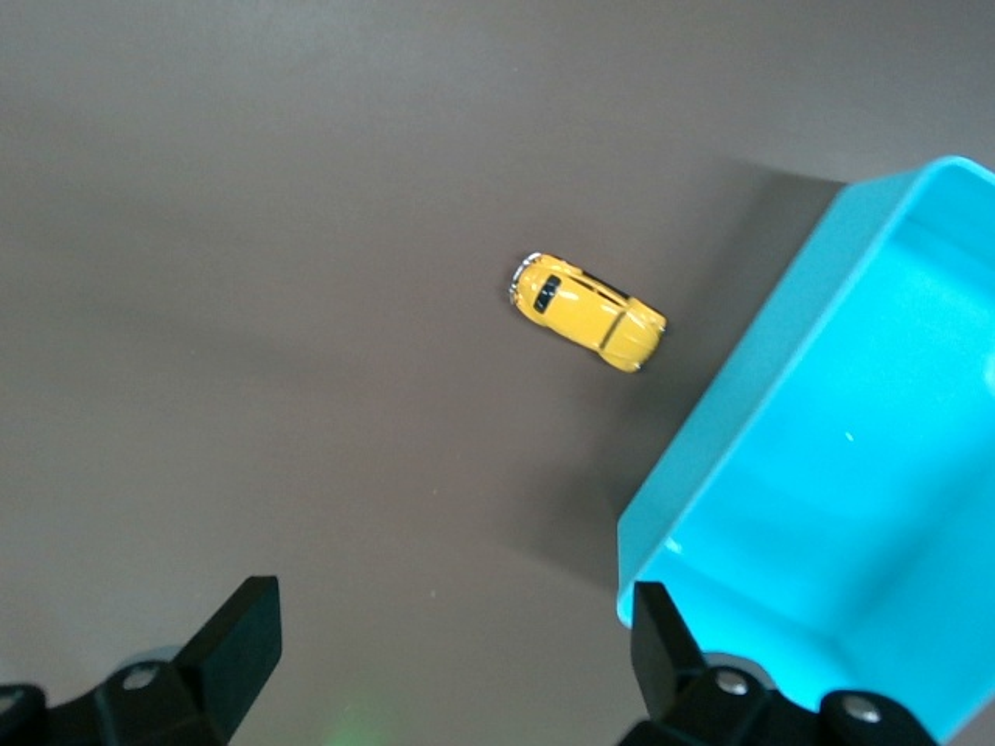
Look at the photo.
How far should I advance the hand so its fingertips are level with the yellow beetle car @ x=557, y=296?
23.5 cm.
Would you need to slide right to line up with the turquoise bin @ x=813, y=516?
Yep.
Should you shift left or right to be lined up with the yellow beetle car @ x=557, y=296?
Right.
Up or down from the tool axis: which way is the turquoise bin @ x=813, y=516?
Down.
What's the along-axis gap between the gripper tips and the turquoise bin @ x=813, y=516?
28.1 cm.
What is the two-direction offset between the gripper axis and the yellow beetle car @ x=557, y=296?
4.9 cm right / 8.4 cm up.
